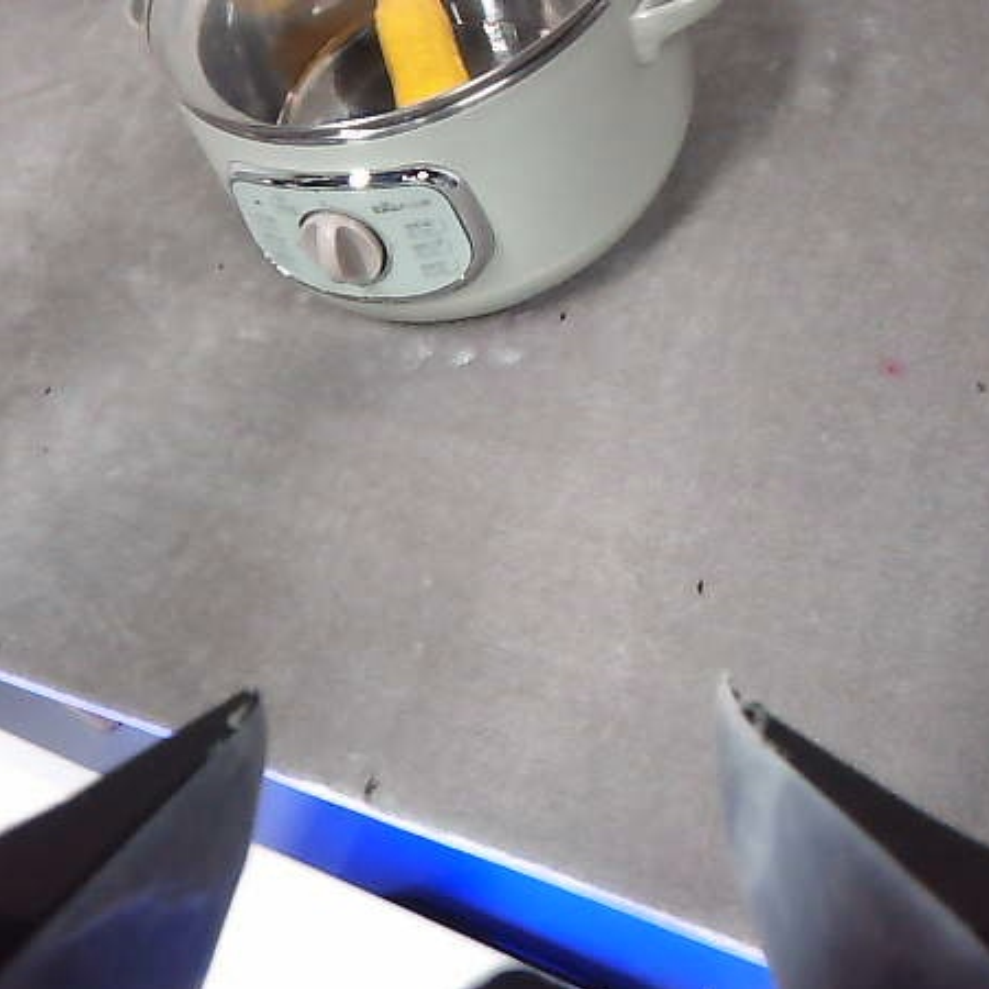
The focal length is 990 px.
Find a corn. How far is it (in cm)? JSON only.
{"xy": [416, 49], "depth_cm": 48.8}
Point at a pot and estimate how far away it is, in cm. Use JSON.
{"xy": [510, 152], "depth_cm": 40.9}
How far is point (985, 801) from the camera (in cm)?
35.3
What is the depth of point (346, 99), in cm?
54.3
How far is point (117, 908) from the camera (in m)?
0.087
